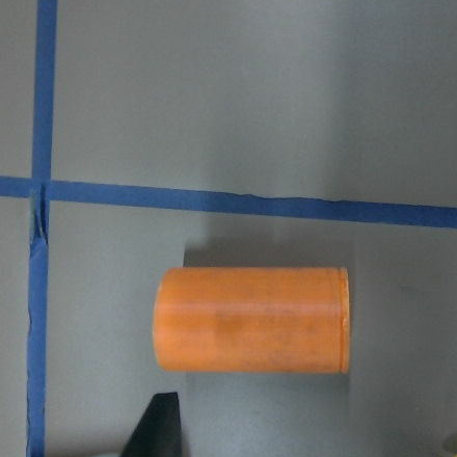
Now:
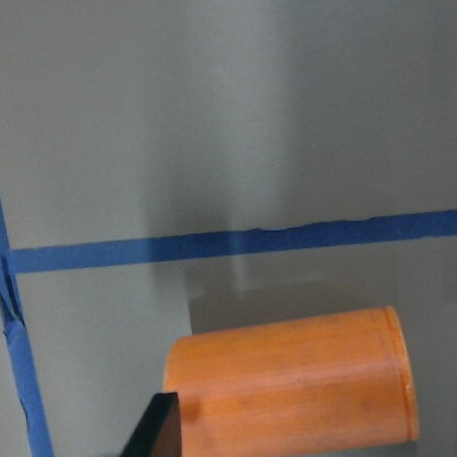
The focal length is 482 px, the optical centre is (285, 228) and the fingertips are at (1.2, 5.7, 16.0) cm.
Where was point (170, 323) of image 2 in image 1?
[167, 257]
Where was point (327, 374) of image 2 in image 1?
[285, 305]
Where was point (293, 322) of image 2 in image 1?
[265, 268]
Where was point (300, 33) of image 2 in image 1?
[320, 48]
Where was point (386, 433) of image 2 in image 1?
[323, 354]
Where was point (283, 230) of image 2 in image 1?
[270, 198]
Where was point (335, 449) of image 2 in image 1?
[282, 367]
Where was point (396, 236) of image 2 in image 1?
[358, 217]
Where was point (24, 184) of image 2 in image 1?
[73, 130]
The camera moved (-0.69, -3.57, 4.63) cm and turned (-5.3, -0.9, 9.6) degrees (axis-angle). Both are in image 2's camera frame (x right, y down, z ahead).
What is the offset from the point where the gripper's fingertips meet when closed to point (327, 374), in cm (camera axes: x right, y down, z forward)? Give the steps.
Same point in image 1: (285, 305)
Lens distortion: small
Corrected for the turn = (285, 305) rotated by (5.3, 0.9, -9.6) degrees = (302, 258)
Disparity in y = 258 - 374 = -116 px
Pixels from centre = 258 - 228 = 30 px
Depth = (focal length × move down - pixels from centre × move ahead) / disparity = (482 × (-3.57) - 30 × 4.63) / (-116) = (-1720.74 - 138.9) / (-116) = -1859.64 / (-116) = 16.0 cm
Right of the camera = (x - centre x) × depth / focal length = (327 - 285) × 16.0 / 482 = 1.4 cm
Down from the camera = (y - centre y) × depth / focal length = (374 - 228) × 16.0 / 482 = 4.8 cm
Offset = (right, down, depth) - fingertips = (1.4, 4.8, 16.0) - (1.2, 5.7, 16.0) = (0.2, -0.9, 0.0) cm
Would closing now pinch that exact spot? yes
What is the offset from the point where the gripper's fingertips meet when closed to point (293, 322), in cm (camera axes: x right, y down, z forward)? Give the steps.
Same point in image 1: (265, 268)
Lens distortion: small
Corrected for the turn = (265, 268) rotated by (5.3, 0.9, -9.6) degrees = (276, 226)
Disparity in y = 226 - 322 = -96 px
Pixels from centre = 226 - 228 = -2 px
Depth = (focal length × move down - pixels from centre × move ahead) / disparity = (482 × (-3.57) - (-2) × 4.63) / (-96) = (-1720.74 - (-9.26)) / (-96) = -1711.48 / (-96) = 17.8 cm
Right of the camera = (x - centre x) × depth / focal length = (293 - 285) × 17.8 / 482 = 0.3 cm
Down from the camera = (y - centre y) × depth / focal length = (322 - 228) × 17.8 / 482 = 3.5 cm
Offset = (right, down, depth) - fingertips = (0.3, 3.5, 17.8) - (1.2, 5.7, 16.0) = (-0.9, -2.2, 1.8) cm
Would closing now pinch that exact spot? no
